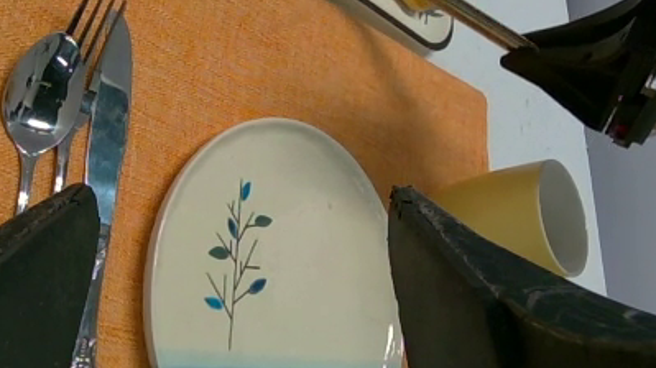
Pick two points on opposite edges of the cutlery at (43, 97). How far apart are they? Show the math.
Real size ≈ 3.2 cm
Edge pixels: (6, 88), (79, 106)
Size in the image = √((79 − 6)² + (106 − 88)²) = 75 px
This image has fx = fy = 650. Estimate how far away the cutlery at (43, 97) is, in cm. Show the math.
Distance from the camera = focal length × real size ÷ size in the image = 650 × 3.2 ÷ 75 = 27.7 cm
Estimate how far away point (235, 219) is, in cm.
35.6
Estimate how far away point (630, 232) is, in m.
0.807
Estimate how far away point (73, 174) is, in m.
0.299
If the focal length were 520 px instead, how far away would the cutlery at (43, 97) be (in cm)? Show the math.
Distance from the camera = focal length × real size ÷ size in the image = 520 × 3.2 ÷ 75 = 22.2 cm
